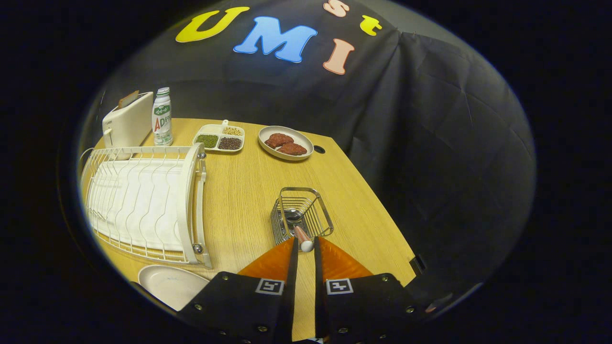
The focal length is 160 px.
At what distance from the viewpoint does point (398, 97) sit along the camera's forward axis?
720 millimetres

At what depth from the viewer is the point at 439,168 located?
583mm

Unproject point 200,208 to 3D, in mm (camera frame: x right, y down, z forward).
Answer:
(-197, 63, 231)

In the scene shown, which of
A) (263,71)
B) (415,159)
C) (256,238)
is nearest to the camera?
(256,238)

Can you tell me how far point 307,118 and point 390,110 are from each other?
1.719ft

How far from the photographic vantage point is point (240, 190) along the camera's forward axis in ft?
1.094

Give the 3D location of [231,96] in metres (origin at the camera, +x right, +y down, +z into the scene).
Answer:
(-0.346, -0.419, 0.546)

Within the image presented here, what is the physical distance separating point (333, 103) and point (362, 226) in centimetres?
75.7

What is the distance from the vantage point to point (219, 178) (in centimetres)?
33.5

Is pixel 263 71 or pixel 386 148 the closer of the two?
pixel 263 71

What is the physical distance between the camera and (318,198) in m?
0.269

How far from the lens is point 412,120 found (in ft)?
2.272

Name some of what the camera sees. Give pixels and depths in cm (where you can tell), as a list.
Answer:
- dish rack [143,205]
- empty plate [169,284]
- spoon handle [303,238]
- worktop [249,191]: 34.2 cm
- wire basket [301,213]

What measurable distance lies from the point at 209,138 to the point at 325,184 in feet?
1.297

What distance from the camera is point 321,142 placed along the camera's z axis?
0.723 m

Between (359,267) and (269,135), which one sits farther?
(269,135)

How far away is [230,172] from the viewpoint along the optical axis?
365 millimetres

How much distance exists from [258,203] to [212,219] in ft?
0.363
